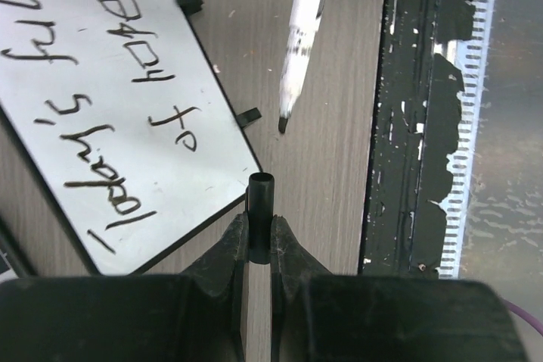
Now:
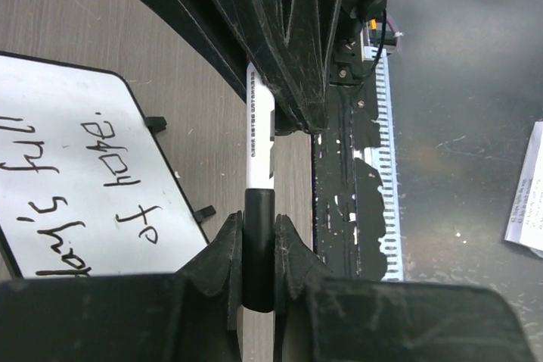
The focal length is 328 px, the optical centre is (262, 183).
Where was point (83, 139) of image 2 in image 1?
[103, 21]
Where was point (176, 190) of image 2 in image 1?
[216, 88]
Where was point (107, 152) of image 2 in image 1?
[133, 38]
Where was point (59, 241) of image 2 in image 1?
[86, 148]
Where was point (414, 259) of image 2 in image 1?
[485, 180]
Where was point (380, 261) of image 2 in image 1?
[444, 181]
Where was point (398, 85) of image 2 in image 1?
out of view
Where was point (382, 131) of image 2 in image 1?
[477, 17]
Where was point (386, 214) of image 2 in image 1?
[461, 127]
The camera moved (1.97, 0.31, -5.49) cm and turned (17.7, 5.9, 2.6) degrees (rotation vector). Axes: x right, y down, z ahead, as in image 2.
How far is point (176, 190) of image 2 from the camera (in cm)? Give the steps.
In image 1: (216, 88)
Lens distortion: small
Without the rotation = (216, 88) rotated by (-17.7, -5.9, -2.6) degrees = (181, 194)
Shift in x = 181 - 176 = 5 px, too small to triangulate
Estimated depth: about 41.8 cm
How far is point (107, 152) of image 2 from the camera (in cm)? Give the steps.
In image 1: (133, 38)
Lens distortion: small
Without the rotation = (133, 38) rotated by (-17.7, -5.9, -2.6) degrees = (100, 150)
Shift in x = 100 - 107 = -7 px, too small to triangulate
Estimated depth: about 36.0 cm
